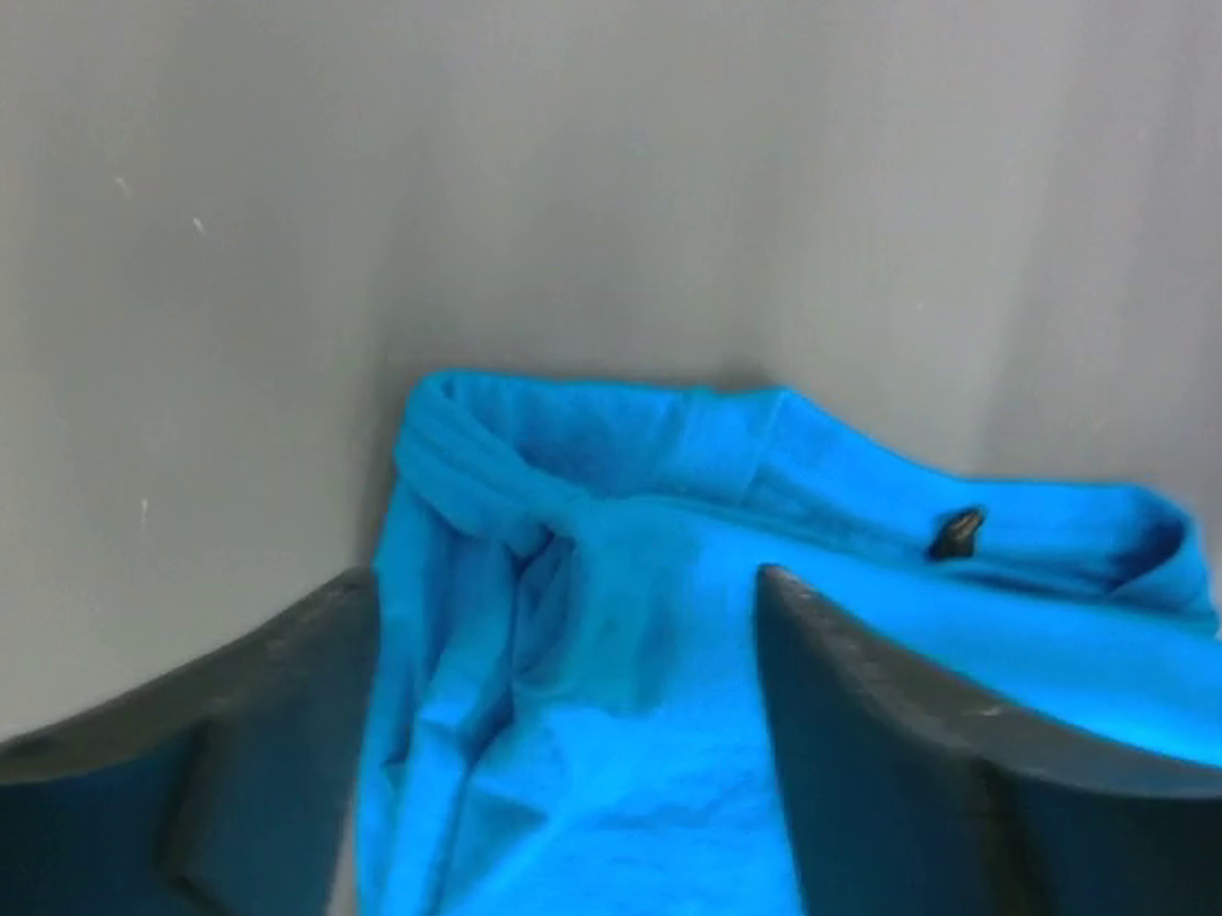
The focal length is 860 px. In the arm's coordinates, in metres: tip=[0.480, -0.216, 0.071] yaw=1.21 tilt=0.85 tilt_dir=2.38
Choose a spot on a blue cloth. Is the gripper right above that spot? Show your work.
Blue cloth: at (573, 831)
Where the gripper would land: (521, 567)
Gap right in the picture ≈ 0.015 m
Gap up in the picture ≈ -0.064 m
Picture right, in the arm's axes = (cos(yaw), sin(yaw)) = (cos(1.21), sin(1.21)) = (0.353, 0.936)
Picture up, in the arm's axes = (-sin(yaw), cos(yaw)) = (-0.936, 0.353)
Move = gap right · picture right + gap up · picture up = 0.015 · (0.353, 0.936) + (-0.064) · (-0.936, 0.353) = (0.065, -0.009) m
Goal = tip + move = (0.480, -0.216) + (0.065, -0.009) = (0.545, -0.225) m
Length of the move = √(0.065² + (-0.009)²) = 0.066 m
Lined up (within 0.02 m)? 0.066 ≥ 0.02, so no
